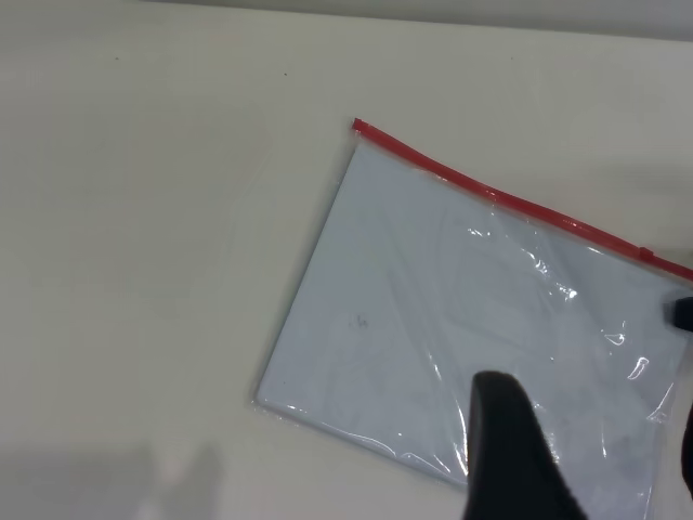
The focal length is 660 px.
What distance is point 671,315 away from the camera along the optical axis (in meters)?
0.542

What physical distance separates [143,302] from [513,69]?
369 mm

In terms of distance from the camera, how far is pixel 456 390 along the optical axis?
0.479 metres

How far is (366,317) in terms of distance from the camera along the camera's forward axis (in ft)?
1.558

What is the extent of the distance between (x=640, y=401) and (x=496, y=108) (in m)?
0.262

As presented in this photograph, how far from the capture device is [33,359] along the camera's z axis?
1.296ft

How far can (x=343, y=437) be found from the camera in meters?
0.443

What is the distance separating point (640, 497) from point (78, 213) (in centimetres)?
44.6

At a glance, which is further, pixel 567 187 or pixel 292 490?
pixel 567 187

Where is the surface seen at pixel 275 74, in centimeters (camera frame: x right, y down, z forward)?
(-6.0, -15.0, 51.4)

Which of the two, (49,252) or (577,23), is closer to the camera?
(49,252)

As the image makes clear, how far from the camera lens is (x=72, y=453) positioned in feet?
1.267

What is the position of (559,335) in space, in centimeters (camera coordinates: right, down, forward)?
(15.8, 5.2, 51.3)

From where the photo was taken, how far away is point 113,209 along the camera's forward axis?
44.0cm

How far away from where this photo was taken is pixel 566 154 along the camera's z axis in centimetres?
56.8

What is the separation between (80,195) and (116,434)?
0.513 ft

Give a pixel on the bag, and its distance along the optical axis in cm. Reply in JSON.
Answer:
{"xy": [433, 314], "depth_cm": 49.2}
